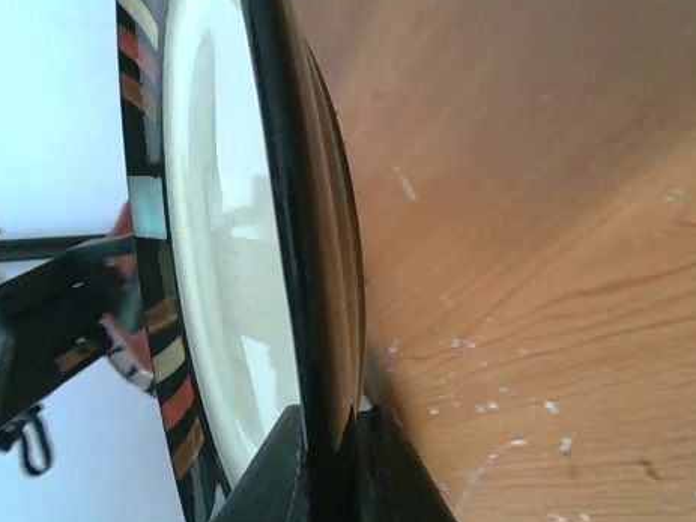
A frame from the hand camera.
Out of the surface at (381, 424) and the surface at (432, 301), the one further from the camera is the surface at (432, 301).
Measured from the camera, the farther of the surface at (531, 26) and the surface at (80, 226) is the surface at (80, 226).
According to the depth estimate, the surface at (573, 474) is 10.8in from the camera.
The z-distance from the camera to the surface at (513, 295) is 11.9in.
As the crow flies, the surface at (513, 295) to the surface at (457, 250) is 2.0in.
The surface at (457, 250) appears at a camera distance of 13.6in.
